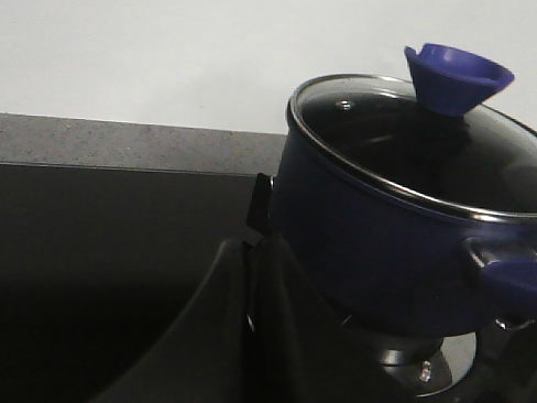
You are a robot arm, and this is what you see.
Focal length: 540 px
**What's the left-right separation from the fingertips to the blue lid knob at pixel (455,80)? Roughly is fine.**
That's 11 centimetres right.

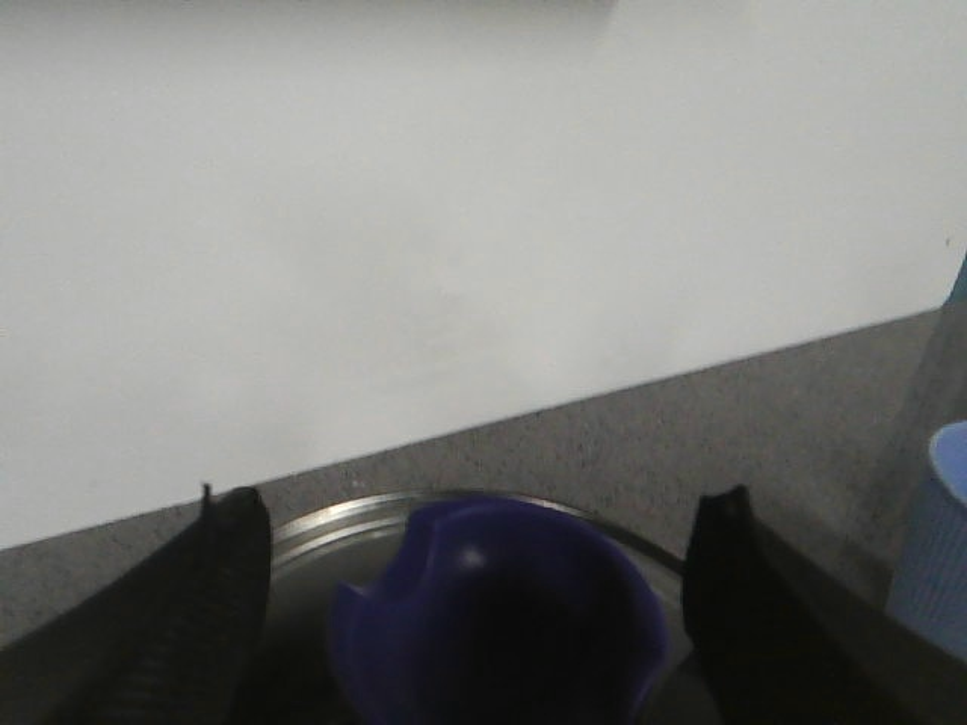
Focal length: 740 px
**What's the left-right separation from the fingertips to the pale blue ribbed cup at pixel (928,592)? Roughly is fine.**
That's 19 centimetres right.

